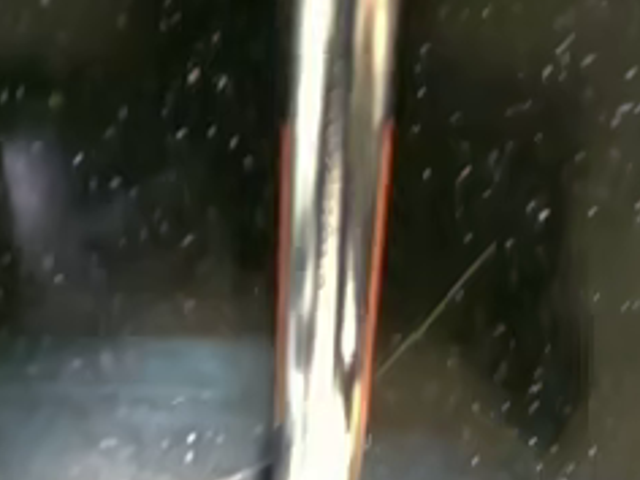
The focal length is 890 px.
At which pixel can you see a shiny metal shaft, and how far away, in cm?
(326, 174), 8.6 cm

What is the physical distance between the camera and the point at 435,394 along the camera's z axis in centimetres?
10.6

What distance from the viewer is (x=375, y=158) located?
8.7cm

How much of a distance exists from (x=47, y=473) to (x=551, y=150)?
0.070 metres

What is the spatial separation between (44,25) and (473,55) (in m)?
0.043

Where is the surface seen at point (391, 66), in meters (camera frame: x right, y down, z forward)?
(0.006, -0.016, 0.085)

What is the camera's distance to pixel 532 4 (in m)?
0.090

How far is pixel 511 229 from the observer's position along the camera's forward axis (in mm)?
99

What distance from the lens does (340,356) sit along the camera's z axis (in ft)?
0.311

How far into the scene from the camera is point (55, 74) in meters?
0.089

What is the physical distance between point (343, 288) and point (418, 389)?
0.069 ft

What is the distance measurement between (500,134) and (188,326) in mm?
40

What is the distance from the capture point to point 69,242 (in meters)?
0.095

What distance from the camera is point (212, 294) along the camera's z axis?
0.099m

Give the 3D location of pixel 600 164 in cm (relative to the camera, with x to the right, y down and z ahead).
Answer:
(2.9, -0.8, 9.7)
